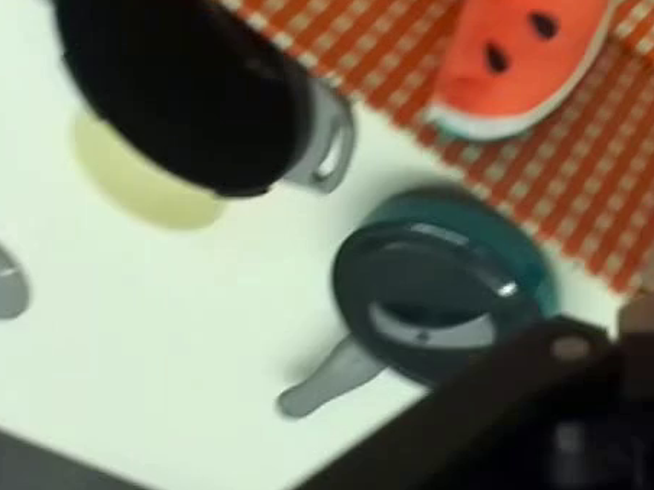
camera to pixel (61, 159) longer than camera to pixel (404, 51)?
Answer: Yes.
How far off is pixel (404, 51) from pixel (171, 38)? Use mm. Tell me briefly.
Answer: Estimated: 132 millimetres.
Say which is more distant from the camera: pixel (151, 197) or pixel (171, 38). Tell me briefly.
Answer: Pixel (151, 197) is further away.
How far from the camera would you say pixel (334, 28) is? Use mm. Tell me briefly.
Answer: Looks like 381 millimetres.
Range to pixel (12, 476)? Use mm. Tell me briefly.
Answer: Its depth is about 1396 millimetres.
